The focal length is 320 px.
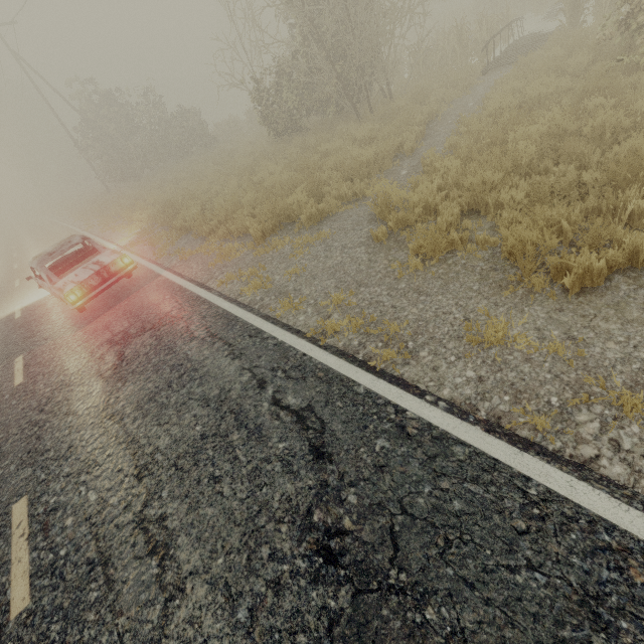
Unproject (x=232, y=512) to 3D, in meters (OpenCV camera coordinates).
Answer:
(-0.80, 1.70, 2.88)

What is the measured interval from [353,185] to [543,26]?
17.2 meters

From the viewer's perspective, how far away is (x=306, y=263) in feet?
20.9

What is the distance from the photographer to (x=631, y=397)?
2.65 meters

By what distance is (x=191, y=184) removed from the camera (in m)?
15.9

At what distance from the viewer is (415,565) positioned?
7.15ft

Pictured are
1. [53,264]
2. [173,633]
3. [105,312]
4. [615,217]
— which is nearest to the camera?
[173,633]

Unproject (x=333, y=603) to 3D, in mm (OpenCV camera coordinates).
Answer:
(78, 1894, 2168)

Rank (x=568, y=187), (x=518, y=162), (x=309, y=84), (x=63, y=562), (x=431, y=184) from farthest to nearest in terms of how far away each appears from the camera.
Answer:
(x=309, y=84) > (x=431, y=184) > (x=518, y=162) > (x=568, y=187) > (x=63, y=562)

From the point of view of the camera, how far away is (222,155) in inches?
714

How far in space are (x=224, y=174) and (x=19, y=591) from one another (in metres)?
13.9

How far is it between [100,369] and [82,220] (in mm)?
23390

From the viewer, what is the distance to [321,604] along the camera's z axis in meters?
2.19

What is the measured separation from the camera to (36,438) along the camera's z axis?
15.6ft

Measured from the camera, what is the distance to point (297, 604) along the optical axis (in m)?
2.23

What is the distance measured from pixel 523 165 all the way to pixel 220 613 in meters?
7.52

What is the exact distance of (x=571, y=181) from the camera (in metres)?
5.42

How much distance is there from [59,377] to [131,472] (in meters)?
3.60

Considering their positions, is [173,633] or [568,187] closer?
[173,633]

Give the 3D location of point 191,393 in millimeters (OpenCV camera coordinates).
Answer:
(-1747, 964, 4316)

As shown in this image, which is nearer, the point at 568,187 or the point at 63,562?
the point at 63,562

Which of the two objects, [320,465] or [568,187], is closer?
[320,465]

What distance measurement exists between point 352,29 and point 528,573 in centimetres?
1529
